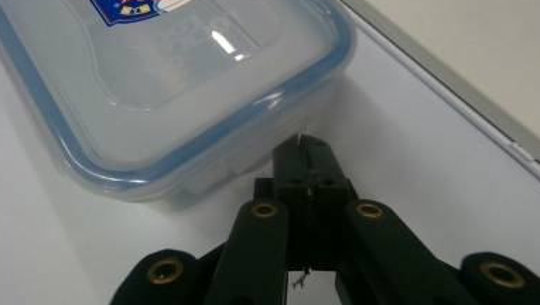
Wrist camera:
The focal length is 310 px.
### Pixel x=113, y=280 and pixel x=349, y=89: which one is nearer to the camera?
Pretty sure it's pixel x=113, y=280.

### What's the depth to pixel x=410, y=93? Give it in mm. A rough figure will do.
Looks like 147 millimeters.

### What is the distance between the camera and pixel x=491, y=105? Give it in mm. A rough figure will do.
About 130 millimeters from the camera.

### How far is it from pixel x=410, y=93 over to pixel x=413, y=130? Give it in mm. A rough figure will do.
About 20 millimeters apart.

